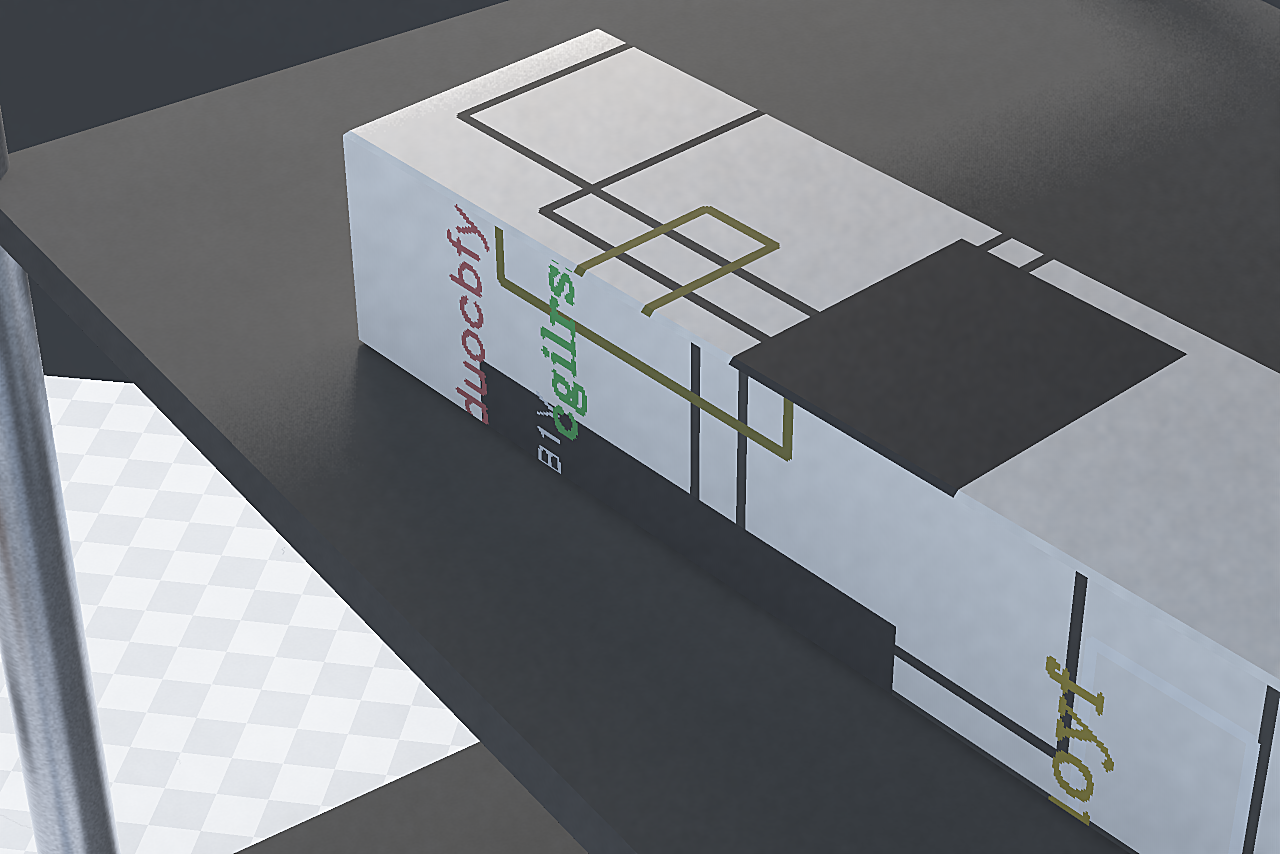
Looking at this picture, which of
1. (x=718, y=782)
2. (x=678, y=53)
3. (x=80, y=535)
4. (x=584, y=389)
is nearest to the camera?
(x=718, y=782)

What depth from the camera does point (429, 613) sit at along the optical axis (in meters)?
0.363

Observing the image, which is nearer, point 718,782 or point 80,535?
point 718,782

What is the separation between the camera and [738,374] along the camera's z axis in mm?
345

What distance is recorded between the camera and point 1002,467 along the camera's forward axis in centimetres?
32.6

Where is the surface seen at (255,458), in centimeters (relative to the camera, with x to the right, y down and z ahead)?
(-5.6, 0.5, 39.3)

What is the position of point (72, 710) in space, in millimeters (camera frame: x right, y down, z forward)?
(-111, 55, 525)

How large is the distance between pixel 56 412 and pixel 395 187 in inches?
14.44

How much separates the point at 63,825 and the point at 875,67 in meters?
0.220

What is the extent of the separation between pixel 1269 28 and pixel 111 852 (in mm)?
281

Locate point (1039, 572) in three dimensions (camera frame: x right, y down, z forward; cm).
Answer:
(4.7, 1.7, 31.6)

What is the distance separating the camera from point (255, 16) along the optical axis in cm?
88.3

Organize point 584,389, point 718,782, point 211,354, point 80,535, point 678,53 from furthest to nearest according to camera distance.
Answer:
point 80,535
point 678,53
point 211,354
point 584,389
point 718,782

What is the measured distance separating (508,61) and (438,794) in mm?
182

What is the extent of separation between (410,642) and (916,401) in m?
0.078

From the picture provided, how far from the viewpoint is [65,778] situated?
533 millimetres

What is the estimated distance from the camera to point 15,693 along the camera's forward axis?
522mm

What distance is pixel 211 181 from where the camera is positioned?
0.459 m

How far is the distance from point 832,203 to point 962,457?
6.2 centimetres

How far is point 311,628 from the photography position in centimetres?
65.8

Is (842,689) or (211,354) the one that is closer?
(842,689)

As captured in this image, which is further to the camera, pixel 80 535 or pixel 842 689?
pixel 80 535

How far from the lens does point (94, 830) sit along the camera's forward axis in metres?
0.544
